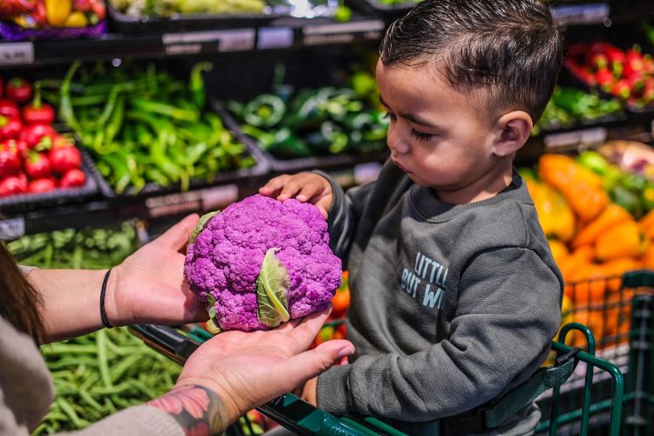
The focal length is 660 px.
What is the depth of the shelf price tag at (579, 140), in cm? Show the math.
Opposite edges: (543, 144), (607, 135)
Physical span ≈ 30.0 cm
Span in pixels = √((607 - 543)² + (144 - 135)²) = 65 px
Depth = focal length · physical span / span in pixels = 660 · 30.0 / 65 = 304.6 cm
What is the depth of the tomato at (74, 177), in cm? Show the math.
Opposite edges: (59, 180), (86, 180)
Physical span ≈ 9.7 cm
Span in pixels = 86 - 59 = 27 px
Depth = focal length · physical span / span in pixels = 660 · 9.7 / 27 = 237.1 cm
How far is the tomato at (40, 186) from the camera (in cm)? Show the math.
Opposite edges: (27, 187), (56, 183)
Physical span ≈ 10.6 cm
Span in pixels = √((56 - 27)² + (187 - 183)²) = 29 px
Depth = focal length · physical span / span in pixels = 660 · 10.6 / 29 = 241.2 cm
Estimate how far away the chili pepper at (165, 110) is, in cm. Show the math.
Opposite edges: (132, 102), (199, 118)
Physical span ≈ 29.5 cm
Span in pixels = √((199 - 132)² + (118 - 102)²) = 69 px
Depth = focal length · physical span / span in pixels = 660 · 29.5 / 69 = 282.2 cm
